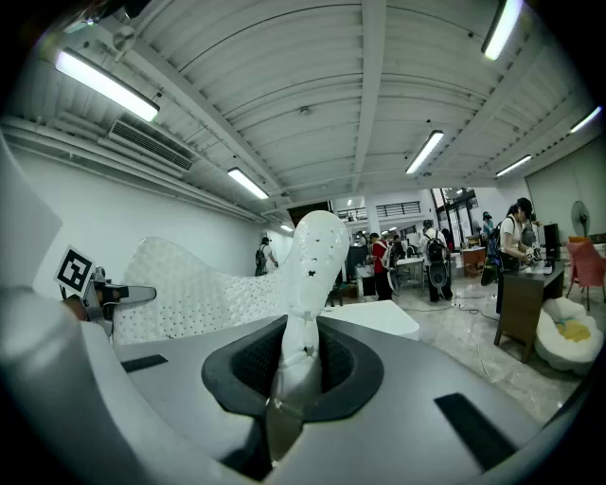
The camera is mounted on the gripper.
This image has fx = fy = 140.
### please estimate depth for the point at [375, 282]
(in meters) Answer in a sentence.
From the viewpoint of this photo, the point at [375, 282] is 2.71 m away.

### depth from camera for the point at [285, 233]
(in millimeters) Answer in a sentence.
The point at [285, 233] sits 5785 mm from the camera.

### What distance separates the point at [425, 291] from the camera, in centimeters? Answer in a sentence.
In this image, the depth of the point at [425, 291] is roughly 268 cm.

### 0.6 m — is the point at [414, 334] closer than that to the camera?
no

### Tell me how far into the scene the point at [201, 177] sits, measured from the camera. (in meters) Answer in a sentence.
In camera coordinates, the point at [201, 177] has a depth of 2.23 m.

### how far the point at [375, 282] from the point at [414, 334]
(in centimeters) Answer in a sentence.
The estimated distance from the point at [414, 334] to the point at [375, 282] is 207 cm.

